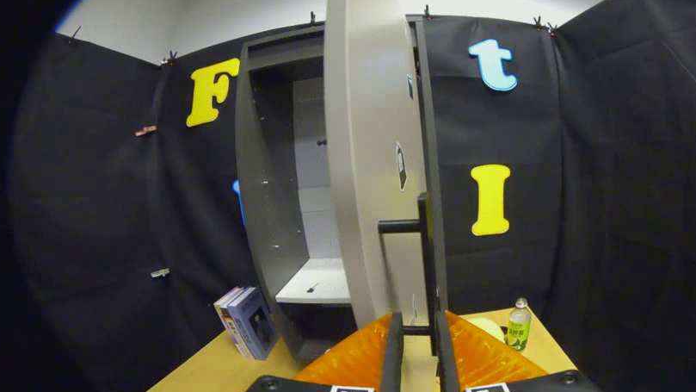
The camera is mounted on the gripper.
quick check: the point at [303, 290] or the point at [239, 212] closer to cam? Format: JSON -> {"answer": "point at [303, 290]"}
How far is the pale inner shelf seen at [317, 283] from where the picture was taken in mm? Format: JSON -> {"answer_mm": 642}
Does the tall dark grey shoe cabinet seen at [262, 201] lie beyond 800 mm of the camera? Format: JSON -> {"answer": false}
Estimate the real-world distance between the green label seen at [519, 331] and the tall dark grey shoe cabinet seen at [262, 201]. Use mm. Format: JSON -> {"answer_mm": 655}
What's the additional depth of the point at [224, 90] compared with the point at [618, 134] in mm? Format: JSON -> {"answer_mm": 344}
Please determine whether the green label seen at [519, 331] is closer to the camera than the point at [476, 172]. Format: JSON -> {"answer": true}
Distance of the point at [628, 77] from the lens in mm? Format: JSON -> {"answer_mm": 477}
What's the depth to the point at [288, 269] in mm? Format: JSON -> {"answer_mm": 676}
